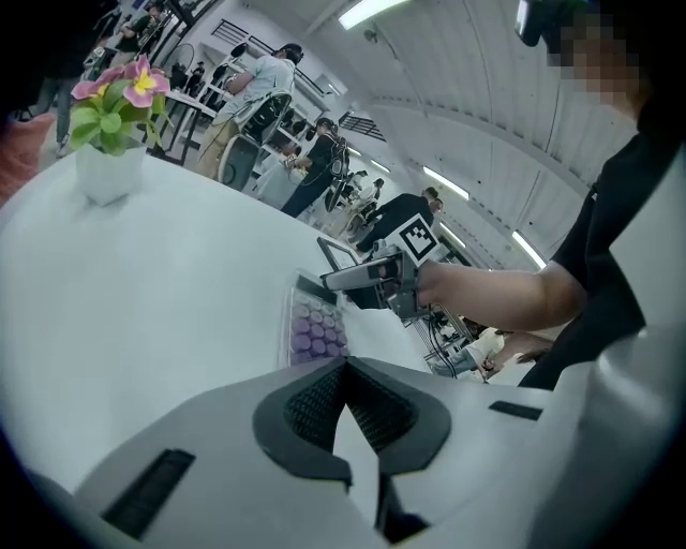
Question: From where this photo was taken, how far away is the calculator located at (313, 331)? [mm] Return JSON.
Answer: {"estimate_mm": 169}

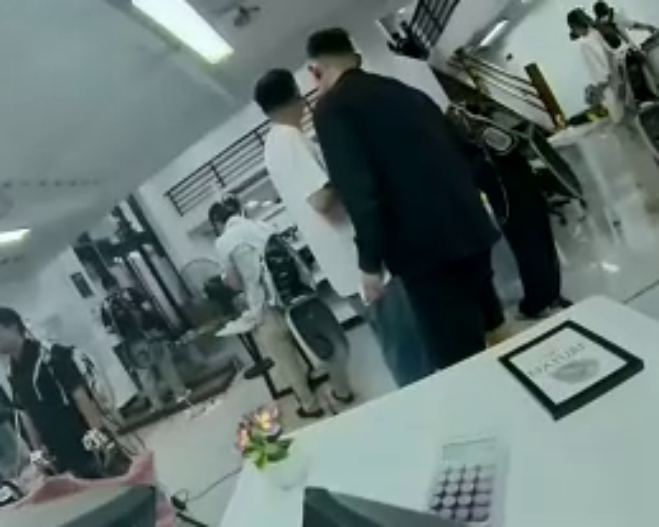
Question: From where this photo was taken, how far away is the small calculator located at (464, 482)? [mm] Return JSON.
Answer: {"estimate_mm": 442}

